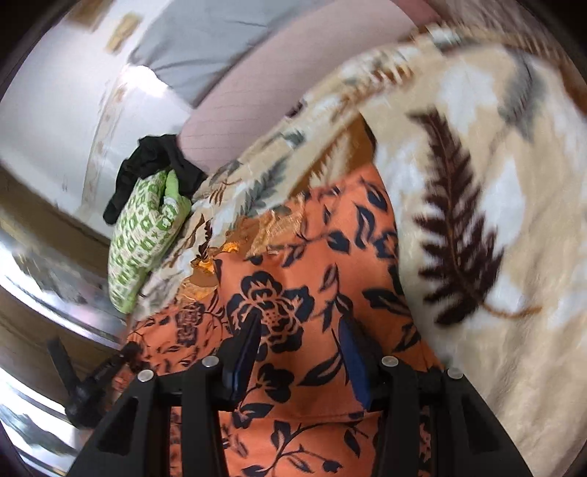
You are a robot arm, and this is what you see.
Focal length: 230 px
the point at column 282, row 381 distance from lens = 0.130 metres
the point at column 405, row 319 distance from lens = 0.105 metres
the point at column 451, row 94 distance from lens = 0.149 metres
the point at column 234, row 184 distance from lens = 0.424 metres
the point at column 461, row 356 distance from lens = 0.088 metres
